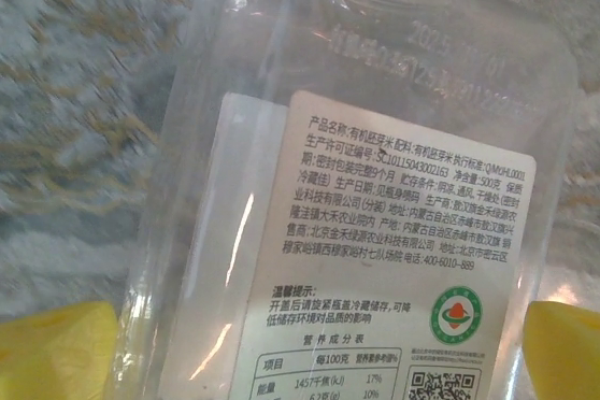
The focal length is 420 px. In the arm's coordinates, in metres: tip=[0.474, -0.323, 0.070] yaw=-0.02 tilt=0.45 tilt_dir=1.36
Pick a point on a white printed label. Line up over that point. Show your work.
White printed label: at (395, 337)
Going straight down, the gripper lands at: (318, 327)
Error right in the image ≈ 0.013 m
Error up in the image ≈ 0.002 m
Image right, in the arm's axes = (cos(yaw), sin(yaw)) = (cos(-0.02), sin(-0.02)) = (1.000, -0.020)
Image up, in the arm's axes = (-sin(yaw), cos(yaw)) = (0.020, 1.000)
Move = error right × image right + error up × image up = 0.013 × (1.000, -0.020) + 0.002 × (0.020, 1.000) = (0.013, 0.002) m
New position = tip + move = (0.474, -0.323) + (0.013, 0.002) = (0.487, -0.321) m
Length of the move = √(0.013² + 0.002²) = 0.013 m
Lined up already (within 0.02 m)? 0.013 < 0.02, so yes
